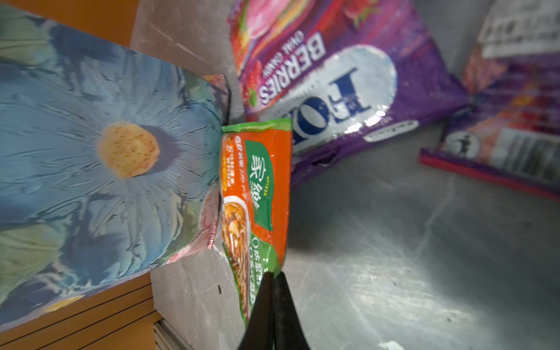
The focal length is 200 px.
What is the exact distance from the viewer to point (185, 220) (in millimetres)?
184

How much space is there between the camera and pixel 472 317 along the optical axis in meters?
0.086

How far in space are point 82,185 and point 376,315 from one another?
0.628ft

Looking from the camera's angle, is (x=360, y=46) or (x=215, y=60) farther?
(x=215, y=60)

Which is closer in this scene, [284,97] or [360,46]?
[360,46]

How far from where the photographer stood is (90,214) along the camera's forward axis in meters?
0.124

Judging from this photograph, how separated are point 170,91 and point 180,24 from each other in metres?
0.207

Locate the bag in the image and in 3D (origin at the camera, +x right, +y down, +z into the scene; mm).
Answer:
(90,152), at (-117, -10, 126)

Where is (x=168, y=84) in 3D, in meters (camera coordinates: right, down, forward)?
(-0.085, -0.064, 0.159)

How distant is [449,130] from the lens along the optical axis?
7.7cm

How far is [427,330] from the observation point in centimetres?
9.8

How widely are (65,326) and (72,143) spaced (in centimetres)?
60.0

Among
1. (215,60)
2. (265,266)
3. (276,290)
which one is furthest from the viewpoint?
(215,60)

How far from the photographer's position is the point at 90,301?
48.5 cm

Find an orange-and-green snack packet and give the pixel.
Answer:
[257,187]

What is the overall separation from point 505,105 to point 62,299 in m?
0.245

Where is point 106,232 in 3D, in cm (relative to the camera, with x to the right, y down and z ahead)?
(-11.2, 3.9, 13.2)

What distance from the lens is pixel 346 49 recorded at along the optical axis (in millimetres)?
88

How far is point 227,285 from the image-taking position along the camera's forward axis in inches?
9.50
